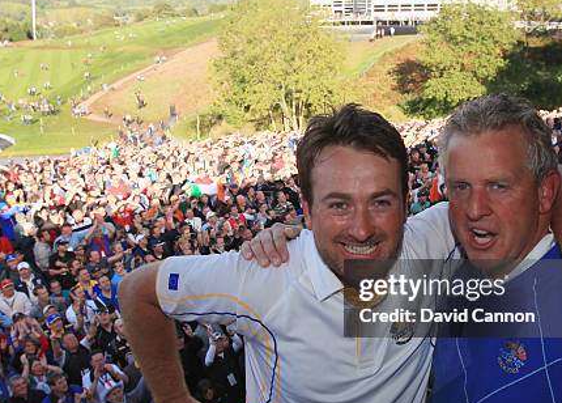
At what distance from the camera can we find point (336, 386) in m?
1.54

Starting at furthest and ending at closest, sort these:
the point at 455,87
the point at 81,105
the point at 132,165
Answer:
the point at 81,105 > the point at 455,87 > the point at 132,165

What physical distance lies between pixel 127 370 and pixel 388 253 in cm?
492

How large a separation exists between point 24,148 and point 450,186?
44.6 meters

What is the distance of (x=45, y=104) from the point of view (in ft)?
173

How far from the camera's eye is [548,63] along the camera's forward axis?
45.2 m

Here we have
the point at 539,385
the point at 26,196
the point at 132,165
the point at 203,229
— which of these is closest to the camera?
the point at 539,385

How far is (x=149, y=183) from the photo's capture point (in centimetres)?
1519

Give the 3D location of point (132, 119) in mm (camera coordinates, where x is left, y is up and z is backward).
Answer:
(12093, 6657, -51875)

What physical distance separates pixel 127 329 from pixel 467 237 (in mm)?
915

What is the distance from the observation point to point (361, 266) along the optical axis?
1.55m

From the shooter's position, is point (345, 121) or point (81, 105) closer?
point (345, 121)

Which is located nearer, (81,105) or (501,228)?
(501,228)

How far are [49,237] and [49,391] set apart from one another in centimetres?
460

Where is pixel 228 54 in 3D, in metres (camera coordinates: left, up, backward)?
(3.79, 10.51, -45.63)

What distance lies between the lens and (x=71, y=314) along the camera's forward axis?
716 centimetres

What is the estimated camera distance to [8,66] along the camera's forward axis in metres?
64.6

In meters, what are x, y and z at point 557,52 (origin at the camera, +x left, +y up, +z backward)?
(-19.57, 10.51, -45.56)

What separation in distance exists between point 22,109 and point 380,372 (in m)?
55.8

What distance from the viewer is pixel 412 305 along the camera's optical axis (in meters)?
1.69

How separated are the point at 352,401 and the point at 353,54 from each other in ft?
192

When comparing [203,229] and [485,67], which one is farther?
[485,67]

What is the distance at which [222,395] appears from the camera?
613 centimetres
